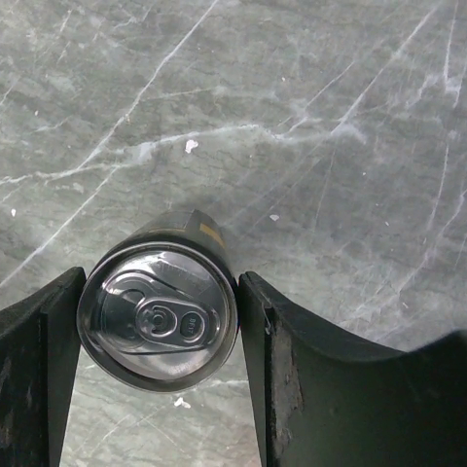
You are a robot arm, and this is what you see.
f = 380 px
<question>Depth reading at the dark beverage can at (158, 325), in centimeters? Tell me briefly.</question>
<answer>12.7 centimeters or so.</answer>
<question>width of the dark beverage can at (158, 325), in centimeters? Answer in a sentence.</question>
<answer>That'd be about 5.5 centimeters.</answer>
